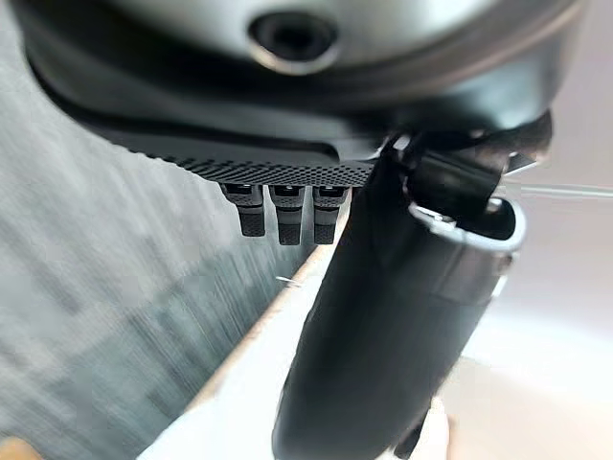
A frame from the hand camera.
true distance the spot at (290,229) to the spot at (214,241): 83.6 centimetres
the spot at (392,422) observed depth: 7.0 centimetres
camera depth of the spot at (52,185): 59.4 centimetres
